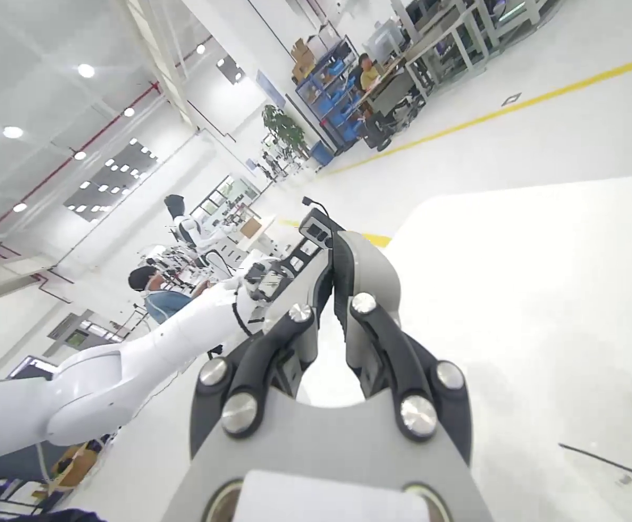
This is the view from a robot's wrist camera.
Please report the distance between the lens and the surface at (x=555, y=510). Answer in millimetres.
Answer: Depth: 203 mm.
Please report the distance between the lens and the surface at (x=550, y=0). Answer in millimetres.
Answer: Depth: 2294 mm.
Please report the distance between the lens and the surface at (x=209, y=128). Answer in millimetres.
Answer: Depth: 6008 mm.
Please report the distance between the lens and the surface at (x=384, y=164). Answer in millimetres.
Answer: Depth: 3051 mm.
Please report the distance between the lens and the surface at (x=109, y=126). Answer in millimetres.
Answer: Depth: 5176 mm.
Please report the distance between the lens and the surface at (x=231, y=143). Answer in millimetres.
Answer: Depth: 6228 mm.
